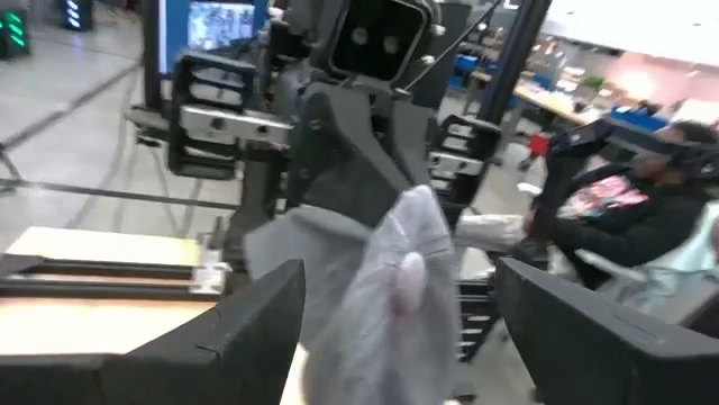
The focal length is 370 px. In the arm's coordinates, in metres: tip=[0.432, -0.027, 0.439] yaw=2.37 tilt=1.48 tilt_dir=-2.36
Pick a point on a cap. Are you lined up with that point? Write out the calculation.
Cap: at (410, 270)
Spot straight below the gripper: (396, 269)
Error right in the image ≈ 0.002 m
Error up in the image ≈ -0.005 m
Image right, in the arm's axes = (cos(yaw), sin(yaw)) = (cos(2.37), sin(2.37)) = (-0.717, 0.697)
Image up, in the arm's axes = (-sin(yaw), cos(yaw)) = (-0.697, -0.717)
Move = error right · image right + error up · image up = 0.002 · (-0.717, 0.697) + (-0.005) · (-0.697, -0.717) = (0.002, 0.005) m
New position = tip + move = (0.432, -0.027) + (0.002, 0.005) = (0.434, -0.022) m
Length of the move = √(0.002² + 0.005²) = 0.005 m
Lined up (within 0.02 m)? 0.005 < 0.02, so yes
